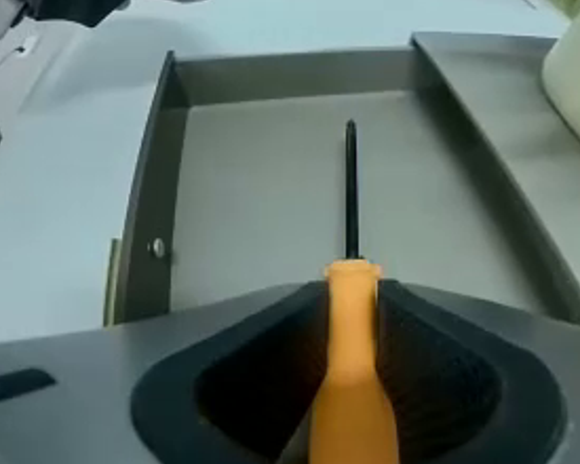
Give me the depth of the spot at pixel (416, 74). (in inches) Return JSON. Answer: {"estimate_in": 6.7}
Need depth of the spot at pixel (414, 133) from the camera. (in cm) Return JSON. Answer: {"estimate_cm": 16.8}
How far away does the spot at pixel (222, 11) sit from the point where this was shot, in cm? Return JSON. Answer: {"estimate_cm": 24.1}
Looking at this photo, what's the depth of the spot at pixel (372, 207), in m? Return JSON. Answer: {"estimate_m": 0.150}
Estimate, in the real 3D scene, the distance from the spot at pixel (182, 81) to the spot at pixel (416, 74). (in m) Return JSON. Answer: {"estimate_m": 0.141}
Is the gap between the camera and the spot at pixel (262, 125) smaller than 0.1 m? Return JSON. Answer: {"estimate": false}
